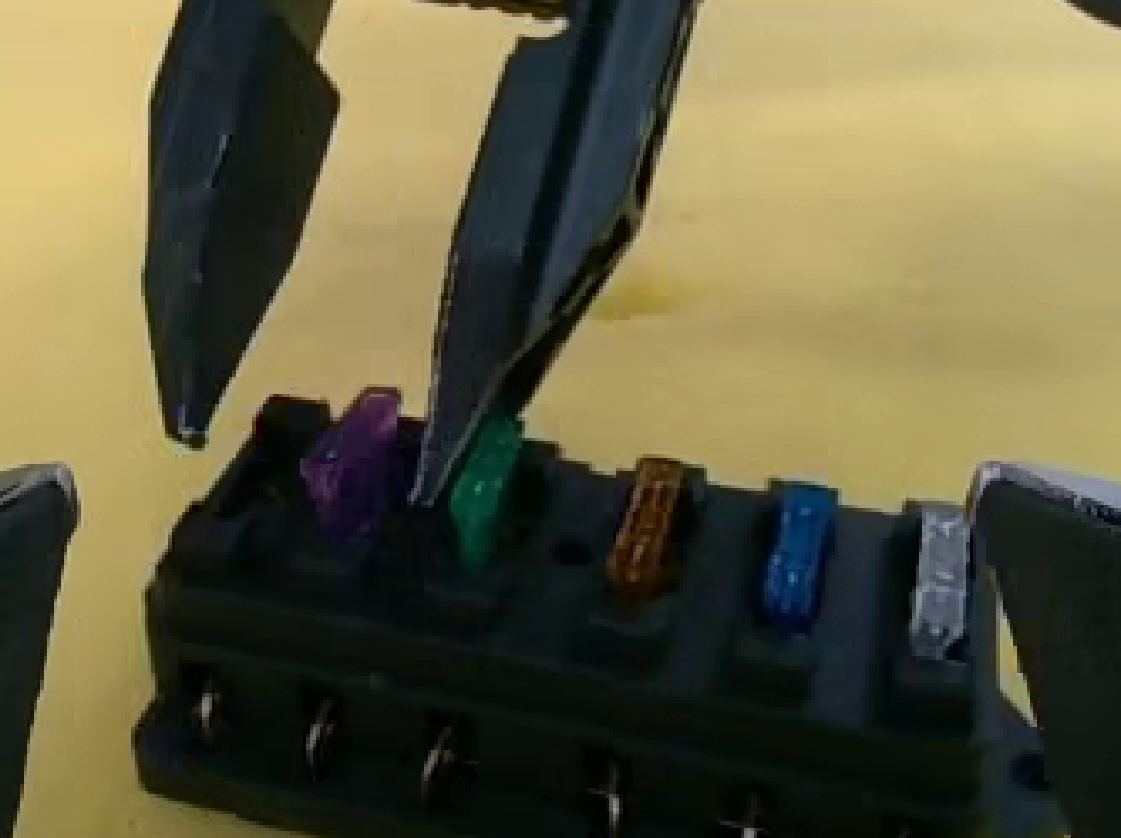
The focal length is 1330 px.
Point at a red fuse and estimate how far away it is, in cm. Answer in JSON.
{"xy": [641, 573], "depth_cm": 14.8}
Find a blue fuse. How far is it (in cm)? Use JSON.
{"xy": [806, 506], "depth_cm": 15.2}
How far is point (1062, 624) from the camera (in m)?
0.09
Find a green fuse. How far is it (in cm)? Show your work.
Position in the image: (483, 479)
Edge pixels: (463, 564), (497, 420)
Size in pixels = sqrt((497 - 463)^2 + (564 - 420)^2) = 148 px
True size: about 1.8 cm
Distance from the camera = focal length * true size / size in pixels = 1330 * 1.8 / 148 = 16.2 cm
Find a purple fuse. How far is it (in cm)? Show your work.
Position in the image: (348, 472)
Edge pixels: (350, 405), (350, 543)
Size in pixels = 543 - 405 = 138 px
True size: about 1.7 cm
Distance from the camera = focal length * true size / size in pixels = 1330 * 1.7 / 138 = 16.4 cm
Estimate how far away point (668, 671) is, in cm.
14.2
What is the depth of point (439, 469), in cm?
15.3
